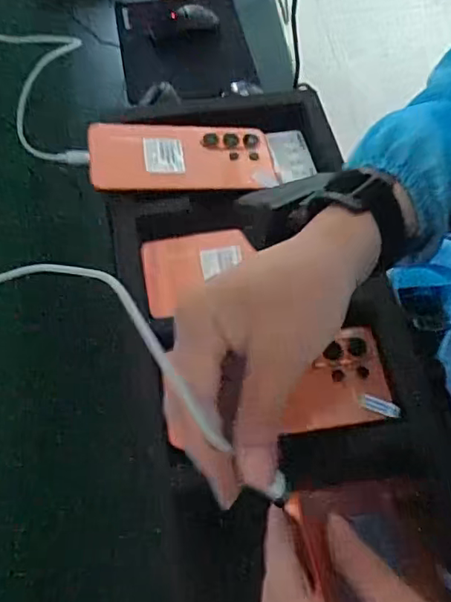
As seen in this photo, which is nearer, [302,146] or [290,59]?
[302,146]

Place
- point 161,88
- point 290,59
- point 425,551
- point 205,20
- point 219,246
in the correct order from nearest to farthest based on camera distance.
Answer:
point 425,551
point 219,246
point 161,88
point 205,20
point 290,59

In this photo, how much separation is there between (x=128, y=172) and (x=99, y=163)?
0.99 inches

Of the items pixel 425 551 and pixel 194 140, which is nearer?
pixel 425 551

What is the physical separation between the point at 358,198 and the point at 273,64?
36.20 inches

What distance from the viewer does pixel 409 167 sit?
300mm

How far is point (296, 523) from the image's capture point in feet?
0.910

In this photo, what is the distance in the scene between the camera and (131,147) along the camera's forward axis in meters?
0.522

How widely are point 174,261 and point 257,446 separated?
277mm

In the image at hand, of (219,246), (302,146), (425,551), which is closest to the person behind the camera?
(425,551)

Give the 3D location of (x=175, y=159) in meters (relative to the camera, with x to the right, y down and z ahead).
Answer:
(-0.046, -0.131, 0.522)

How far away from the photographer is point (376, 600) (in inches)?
10.09

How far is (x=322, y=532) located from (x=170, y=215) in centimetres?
31.7

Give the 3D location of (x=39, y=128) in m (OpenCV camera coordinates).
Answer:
(-0.293, -0.273, 0.895)

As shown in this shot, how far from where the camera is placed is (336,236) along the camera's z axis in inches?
11.19

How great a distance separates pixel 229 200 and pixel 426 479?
28.1 cm

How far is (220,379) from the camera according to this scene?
0.851 ft

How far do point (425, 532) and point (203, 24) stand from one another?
76.4cm

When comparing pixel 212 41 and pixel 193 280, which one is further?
pixel 212 41

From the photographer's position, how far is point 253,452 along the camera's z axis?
243 mm

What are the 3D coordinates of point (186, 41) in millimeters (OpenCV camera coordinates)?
(-59, -401, 865)

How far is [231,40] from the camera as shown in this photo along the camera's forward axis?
879 millimetres

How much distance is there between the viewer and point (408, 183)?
30.0 cm
